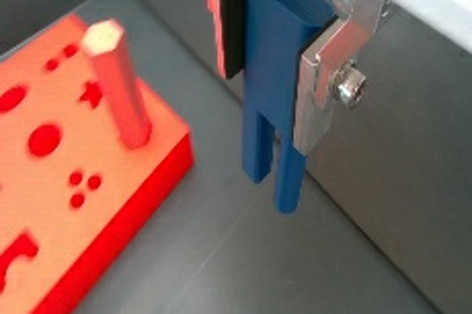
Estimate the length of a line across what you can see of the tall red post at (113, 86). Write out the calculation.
Real span ≈ 2.9 cm
Endpoints: (102, 91), (134, 78)
Apparent span = √((134 − 102)² + (91 − 78)²) = 35 px
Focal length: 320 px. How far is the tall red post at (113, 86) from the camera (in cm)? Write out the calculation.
Depth = focal length × real span / apparent span = 320 × 2.9 / 35 = 26.5 cm
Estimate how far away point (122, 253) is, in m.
0.342
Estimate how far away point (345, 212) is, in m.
0.364
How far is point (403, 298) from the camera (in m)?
0.331
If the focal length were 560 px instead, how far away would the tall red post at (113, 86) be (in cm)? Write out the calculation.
Depth = focal length × real span / apparent span = 560 × 2.9 / 35 = 46.4 cm
